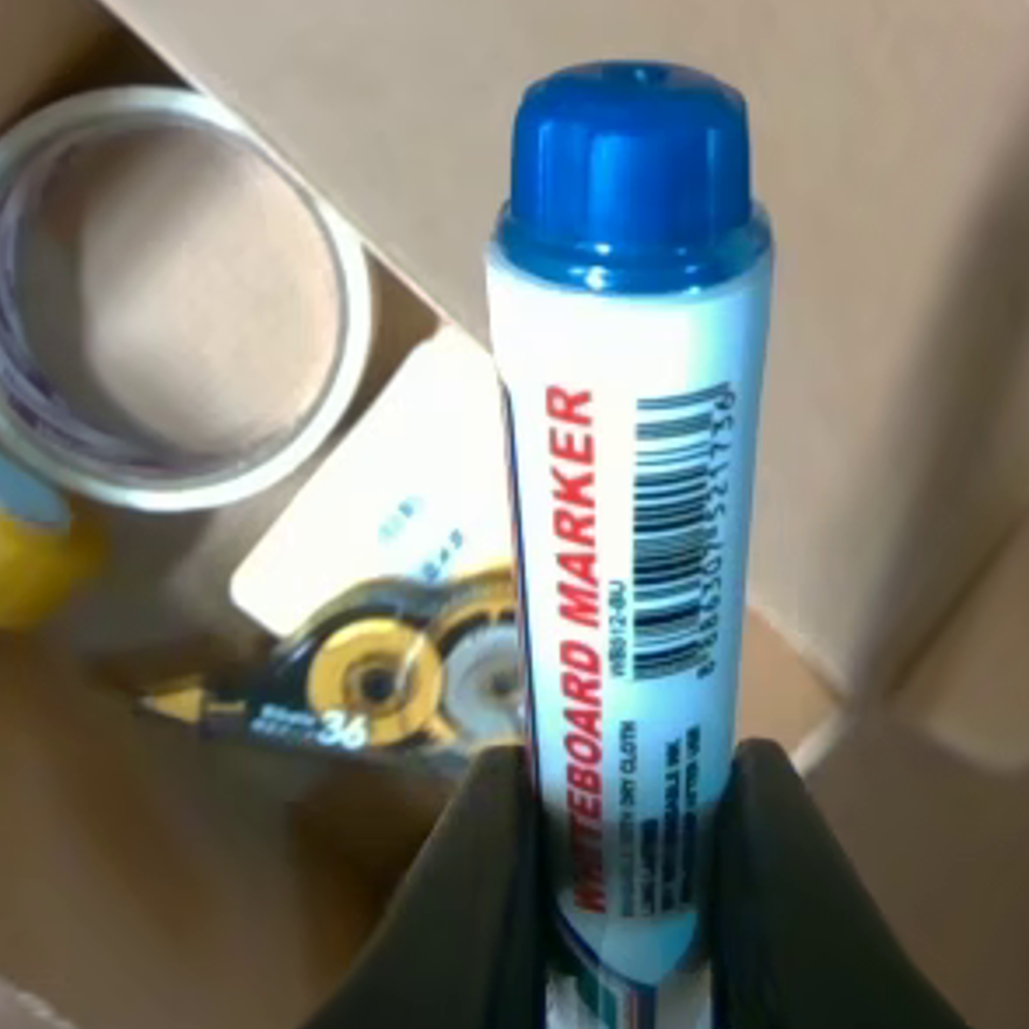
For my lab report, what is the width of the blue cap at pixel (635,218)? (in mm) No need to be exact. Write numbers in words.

Twelve millimetres.

